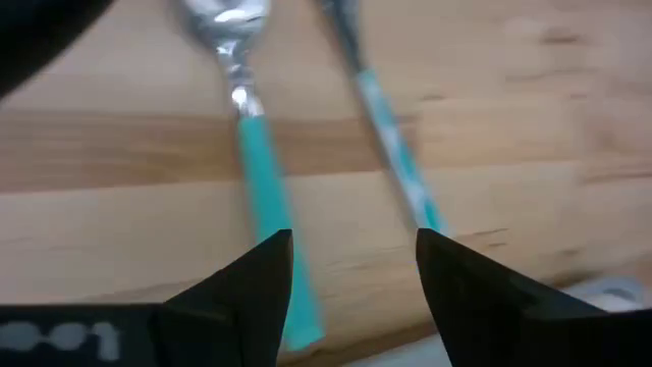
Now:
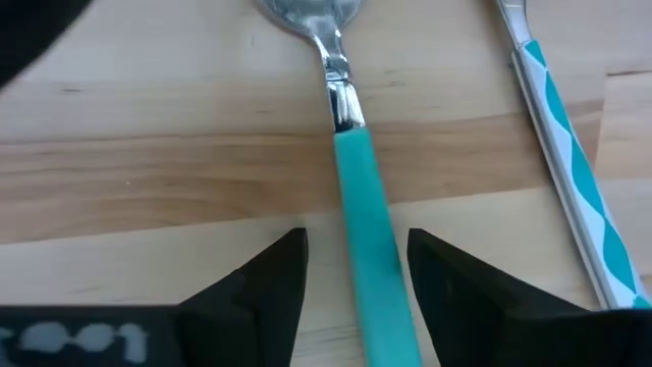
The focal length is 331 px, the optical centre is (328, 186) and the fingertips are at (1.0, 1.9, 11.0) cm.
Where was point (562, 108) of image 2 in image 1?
[388, 117]
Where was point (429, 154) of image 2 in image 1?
[301, 143]
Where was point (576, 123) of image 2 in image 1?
[401, 129]
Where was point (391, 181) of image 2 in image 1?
[277, 161]
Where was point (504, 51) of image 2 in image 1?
[348, 76]
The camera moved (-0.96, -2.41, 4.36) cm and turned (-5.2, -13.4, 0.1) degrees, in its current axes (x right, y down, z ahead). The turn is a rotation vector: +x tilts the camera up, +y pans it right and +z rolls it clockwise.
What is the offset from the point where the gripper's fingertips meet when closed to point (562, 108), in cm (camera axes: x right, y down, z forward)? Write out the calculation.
Match in image 1: (388, 117)
Lens distortion: small
Corrected for the turn = (388, 117) rotated by (5.2, 13.4, -0.1) degrees = (476, 78)
Parallax in x = 476 - 562 = -86 px
Pixels from centre = 476 - 328 = 148 px
Depth = (focal length * move right - pixels from centre * move ahead) / parallax = (331 * (-0.96) - 148 * 4.36) / (-86) = (-317.76 - 645.28) / (-86) = -963.04 / (-86) = 11.2 cm
Right of the camera = (x - centre x) * depth / focal length = (562 - 328) * 11.2 / 331 = 7.9 cm
Down from the camera = (y - centre y) * depth / focal length = (108 - 186) * 11.2 / 331 = -2.6 cm
From the fingertips = (right, down, depth) - fingertips = (7.9, -2.6, 11.2) - (1.0, 1.9, 11.0) = (6.9, -4.5, 0.2) cm
Would the fingertips close on that exact spot? no
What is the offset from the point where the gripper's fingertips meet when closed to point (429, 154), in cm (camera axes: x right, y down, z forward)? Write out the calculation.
Match in image 1: (301, 143)
Lens distortion: small
Corrected for the turn = (301, 143) rotated by (5.2, 13.4, -0.1) degrees = (379, 111)
Parallax in x = 379 - 429 = -50 px
Pixels from centre = 379 - 328 = 51 px
Depth = (focal length * move right - pixels from centre * move ahead) / parallax = (331 * (-0.96) - 51 * 4.36) / (-50) = (-317.76 - 222.36) / (-50) = -540.12 / (-50) = 10.8 cm
Right of the camera = (x - centre x) * depth / focal length = (429 - 328) * 10.8 / 331 = 3.3 cm
Down from the camera = (y - centre y) * depth / focal length = (154 - 186) * 10.8 / 331 = -1.0 cm
From the fingertips = (right, down, depth) - fingertips = (3.3, -1.0, 10.8) - (1.0, 1.9, 11.0) = (2.3, -2.9, -0.2) cm
Would the fingertips close on that exact spot? no
